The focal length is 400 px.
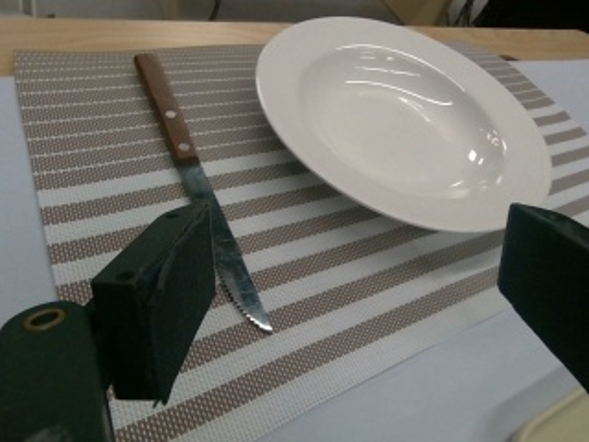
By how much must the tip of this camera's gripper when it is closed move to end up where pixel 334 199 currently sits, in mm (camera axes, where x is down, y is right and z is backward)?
(-15, 9, -140)

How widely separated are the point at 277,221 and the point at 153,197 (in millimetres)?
69

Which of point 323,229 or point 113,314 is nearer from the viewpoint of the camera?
point 113,314

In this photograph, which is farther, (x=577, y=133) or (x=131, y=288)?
(x=577, y=133)

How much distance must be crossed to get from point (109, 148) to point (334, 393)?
7.19 inches

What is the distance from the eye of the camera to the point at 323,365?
0.616 ft

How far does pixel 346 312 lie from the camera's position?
8.15 inches

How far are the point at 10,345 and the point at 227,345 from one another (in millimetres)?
131

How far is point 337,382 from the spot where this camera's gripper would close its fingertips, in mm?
104

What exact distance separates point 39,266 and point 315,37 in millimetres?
236

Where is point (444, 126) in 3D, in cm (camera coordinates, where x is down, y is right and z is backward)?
(-7.5, 11.9, -30.9)

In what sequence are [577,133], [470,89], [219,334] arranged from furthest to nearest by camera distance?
[577,133], [470,89], [219,334]

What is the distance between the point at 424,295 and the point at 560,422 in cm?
8.9

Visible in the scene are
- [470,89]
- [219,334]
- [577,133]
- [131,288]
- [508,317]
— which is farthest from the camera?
[577,133]

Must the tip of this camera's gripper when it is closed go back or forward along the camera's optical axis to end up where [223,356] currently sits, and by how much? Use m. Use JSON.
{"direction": "forward", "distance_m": 0.070}

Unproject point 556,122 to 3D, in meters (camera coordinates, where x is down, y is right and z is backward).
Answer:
(-0.097, 0.258, -0.376)

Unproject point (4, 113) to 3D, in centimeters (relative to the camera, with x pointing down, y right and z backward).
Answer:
(-6.2, -16.6, -23.7)

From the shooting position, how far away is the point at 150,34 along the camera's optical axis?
343 mm

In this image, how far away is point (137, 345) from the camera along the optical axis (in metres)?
0.067

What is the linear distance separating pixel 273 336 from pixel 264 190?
0.090m

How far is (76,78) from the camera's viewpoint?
0.266 metres

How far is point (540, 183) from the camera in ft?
0.834

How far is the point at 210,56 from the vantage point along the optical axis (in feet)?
1.061

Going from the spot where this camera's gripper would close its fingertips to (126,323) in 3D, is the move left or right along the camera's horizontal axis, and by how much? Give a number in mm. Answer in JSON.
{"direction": "left", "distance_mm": 43}

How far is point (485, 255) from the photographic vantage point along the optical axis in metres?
0.252

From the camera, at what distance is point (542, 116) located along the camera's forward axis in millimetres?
376
